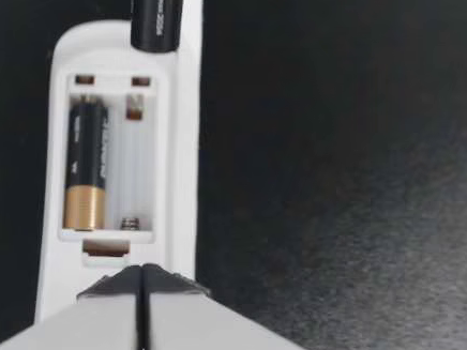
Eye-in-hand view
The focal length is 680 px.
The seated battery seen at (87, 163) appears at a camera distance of 23cm.
